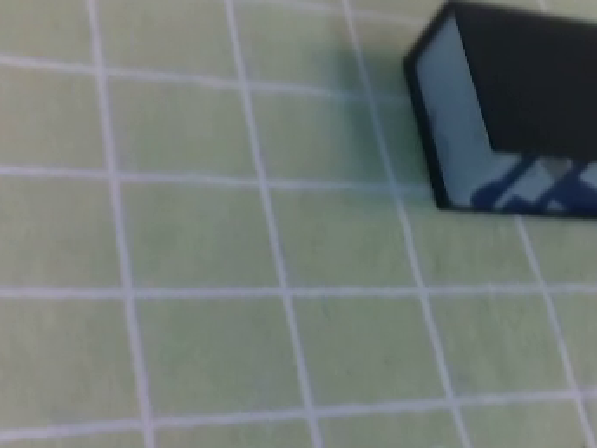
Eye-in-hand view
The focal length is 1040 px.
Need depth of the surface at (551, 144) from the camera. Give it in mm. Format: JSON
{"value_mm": 336}
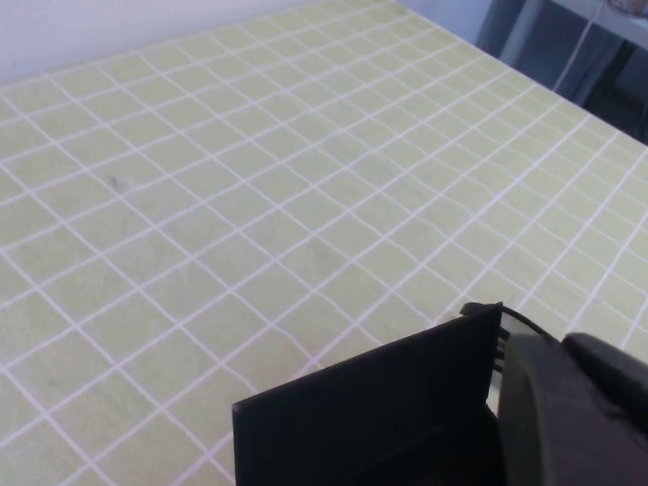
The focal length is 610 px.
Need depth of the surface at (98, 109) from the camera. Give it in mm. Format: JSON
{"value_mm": 539}
